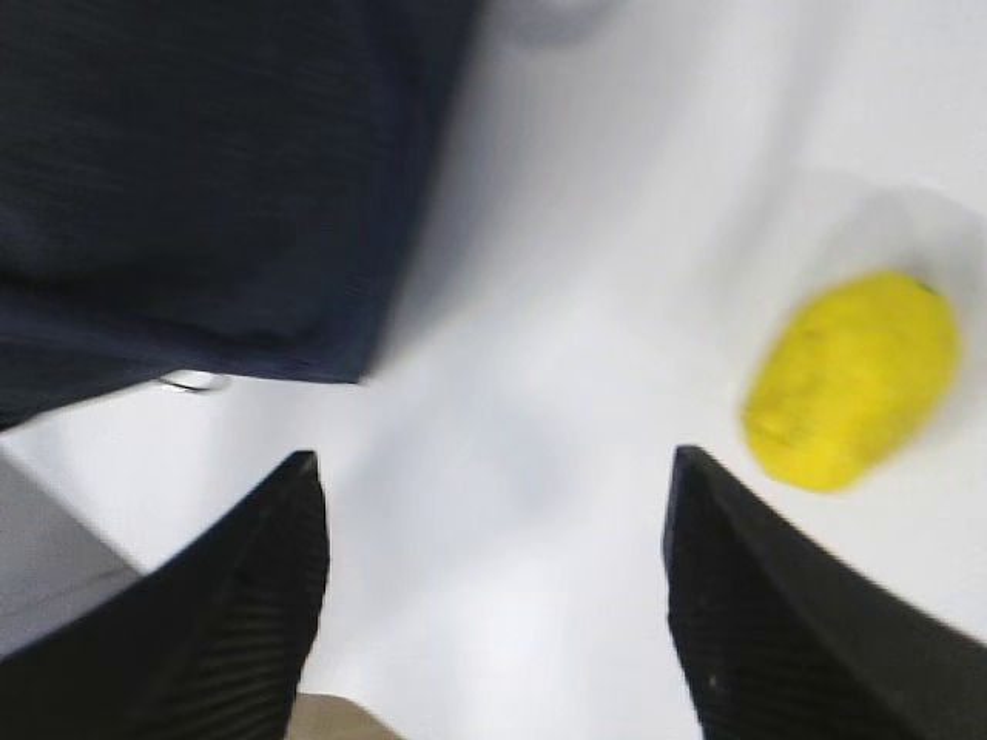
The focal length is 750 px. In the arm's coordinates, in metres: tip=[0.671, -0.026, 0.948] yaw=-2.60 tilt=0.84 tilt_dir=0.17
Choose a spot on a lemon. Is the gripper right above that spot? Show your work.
Lemon: at (850, 378)
Spot straight below the gripper: (825, 380)
Error right in the picture ≈ 0.007 m
Error up in the picture ≈ 0.002 m
Picture right, in the arm's axes = (cos(yaw), sin(yaw)) = (cos(-2.60), sin(-2.60)) = (-0.857, -0.516)
Picture up, in the arm's axes = (-sin(yaw), cos(yaw)) = (0.516, -0.857)
Move = error right × picture right + error up × picture up = 0.007 × (-0.857, -0.516) + 0.002 × (0.516, -0.857) = (-0.005, -0.005) m
Target = tip + move = (0.671, -0.026) + (-0.005, -0.005) = (0.666, -0.031) m
Distance to move = √((-0.005)² + (-0.005)²) = 0.007 m
Lined up (within 0.02 m)? 0.007 < 0.02, so yes
